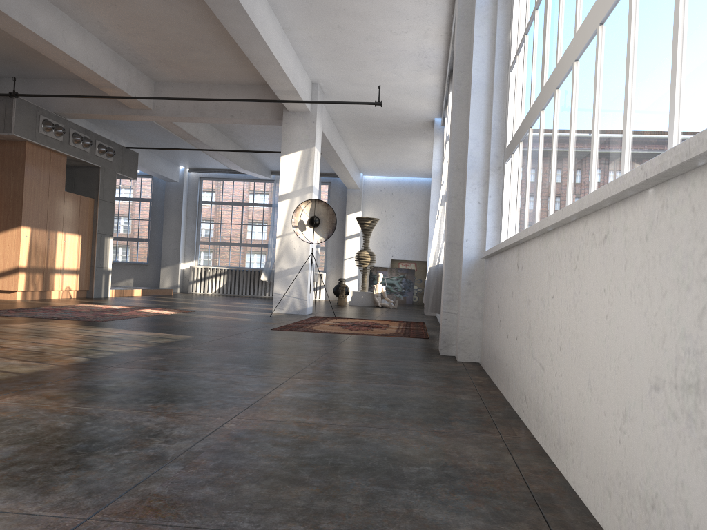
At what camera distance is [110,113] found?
10.9 metres

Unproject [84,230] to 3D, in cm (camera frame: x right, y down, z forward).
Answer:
(-594, -96, 1232)

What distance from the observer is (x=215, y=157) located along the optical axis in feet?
49.2

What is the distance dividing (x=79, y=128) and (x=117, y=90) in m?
2.55

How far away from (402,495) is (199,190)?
758 inches

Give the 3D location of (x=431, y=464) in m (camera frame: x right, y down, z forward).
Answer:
(0.17, 0.61, 2.01)

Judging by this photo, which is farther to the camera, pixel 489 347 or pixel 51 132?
pixel 51 132

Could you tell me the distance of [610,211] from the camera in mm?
1607

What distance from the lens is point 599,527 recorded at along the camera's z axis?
1541 mm

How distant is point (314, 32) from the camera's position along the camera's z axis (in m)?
8.34

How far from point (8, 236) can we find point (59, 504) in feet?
34.6

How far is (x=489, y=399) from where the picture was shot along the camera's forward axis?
10.7ft

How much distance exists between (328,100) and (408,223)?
8.20 meters

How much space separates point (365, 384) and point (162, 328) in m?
3.72

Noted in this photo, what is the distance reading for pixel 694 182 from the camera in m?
1.11

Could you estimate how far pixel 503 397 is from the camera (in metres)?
3.33

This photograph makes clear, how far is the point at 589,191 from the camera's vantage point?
2228 millimetres

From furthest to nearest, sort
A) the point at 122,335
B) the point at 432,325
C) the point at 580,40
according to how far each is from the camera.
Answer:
the point at 432,325
the point at 122,335
the point at 580,40

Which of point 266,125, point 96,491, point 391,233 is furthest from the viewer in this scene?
point 391,233

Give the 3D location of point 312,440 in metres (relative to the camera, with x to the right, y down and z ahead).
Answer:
(-0.25, 0.59, 2.24)

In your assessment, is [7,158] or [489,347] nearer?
[489,347]

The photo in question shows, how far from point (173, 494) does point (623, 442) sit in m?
1.15

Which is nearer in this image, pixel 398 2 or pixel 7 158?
pixel 398 2
